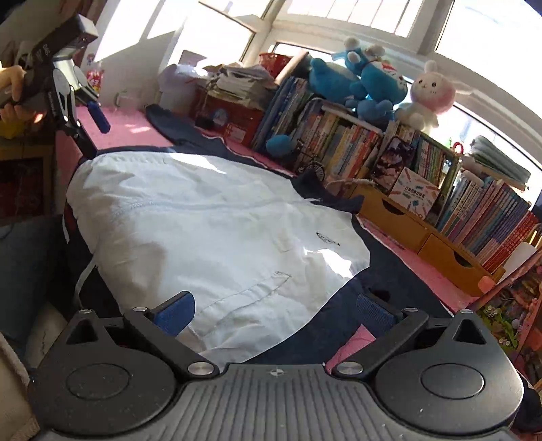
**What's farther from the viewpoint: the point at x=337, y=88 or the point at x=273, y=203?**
point at x=337, y=88

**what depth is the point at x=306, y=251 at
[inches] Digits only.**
13.3

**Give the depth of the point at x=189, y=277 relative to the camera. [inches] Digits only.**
8.1

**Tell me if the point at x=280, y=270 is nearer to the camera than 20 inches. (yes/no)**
Yes.

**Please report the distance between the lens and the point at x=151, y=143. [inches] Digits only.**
19.2

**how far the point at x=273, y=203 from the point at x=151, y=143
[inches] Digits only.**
12.4

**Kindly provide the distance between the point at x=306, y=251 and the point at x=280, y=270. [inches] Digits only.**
2.7

